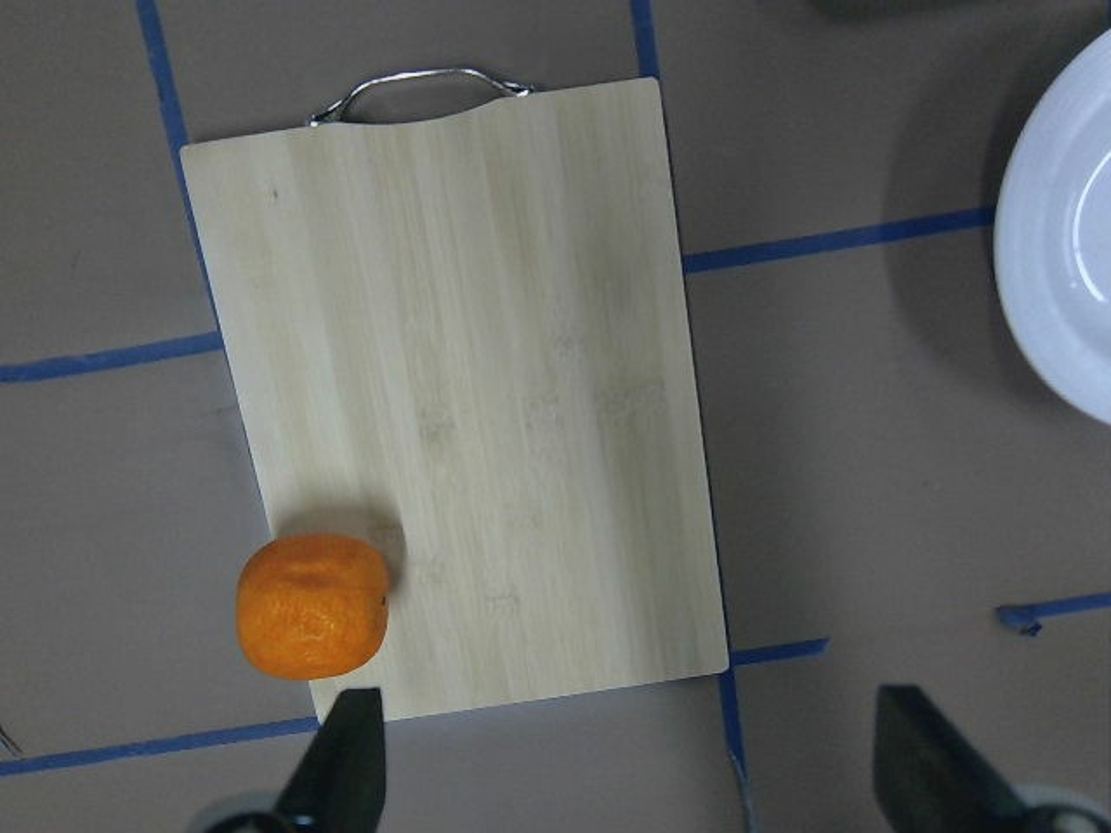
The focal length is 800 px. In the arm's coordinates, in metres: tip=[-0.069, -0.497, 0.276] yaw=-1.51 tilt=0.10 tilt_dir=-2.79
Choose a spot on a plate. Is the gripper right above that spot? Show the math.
Plate: pixel (1054, 198)
Spot straight below the gripper: (571, 420)
Offset right in the picture ≈ 0.246 m
Offset up in the picture ≈ 0.110 m
Picture right, in the arm's axes = (cos(yaw), sin(yaw)) = (cos(-1.51), sin(-1.51)) = (0.061, -0.998)
Picture up, in the arm's axes = (-sin(yaw), cos(yaw)) = (0.998, 0.061)
Move = offset right · picture right + offset up · picture up = 0.246 · (0.061, -0.998) + 0.110 · (0.998, 0.061) = (0.125, -0.239) m
New position = tip + move = (-0.069, -0.497) + (0.125, -0.239) = (0.056, -0.736) m
Distance to move = √(0.125² + (-0.239)²) = 0.270 m
Lined up (within 0.02 m)? 0.270 ≥ 0.02, so no
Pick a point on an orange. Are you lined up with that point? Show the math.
Orange: pixel (309, 599)
Spot straight below the gripper: (571, 420)
Offset right in the picture ≈ -0.130 m
Offset up in the picture ≈ -0.071 m
Picture right, in the arm's axes = (cos(yaw), sin(yaw)) = (cos(-1.51), sin(-1.51)) = (0.061, -0.998)
Picture up, in the arm's axes = (-sin(yaw), cos(yaw)) = (0.998, 0.061)
Move = offset right · picture right + offset up · picture up = -0.130 · (0.061, -0.998) + (-0.071) · (0.998, 0.061) = (-0.079, 0.125) m
New position = tip + move = (-0.069, -0.497) + (-0.079, 0.125) = (-0.148, -0.372) m
Distance to move = √((-0.079)² + 0.125²) = 0.148 m
Lined up (within 0.02 m)? 0.148 ≥ 0.02, so no
